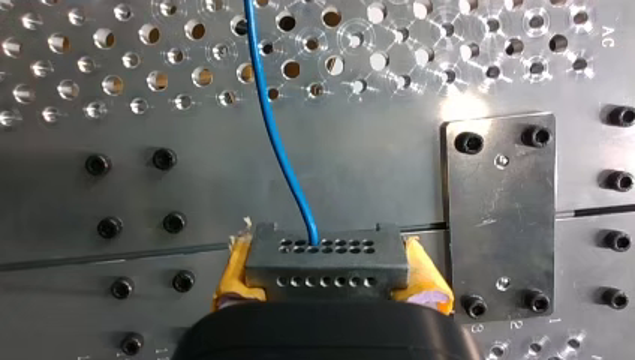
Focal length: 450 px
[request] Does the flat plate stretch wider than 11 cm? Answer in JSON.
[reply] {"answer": false}
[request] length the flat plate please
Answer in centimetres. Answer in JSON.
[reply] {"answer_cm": 10.0}
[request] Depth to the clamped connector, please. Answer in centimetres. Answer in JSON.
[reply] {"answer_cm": 11.2}
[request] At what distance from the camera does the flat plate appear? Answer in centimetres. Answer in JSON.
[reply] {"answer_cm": 21.4}
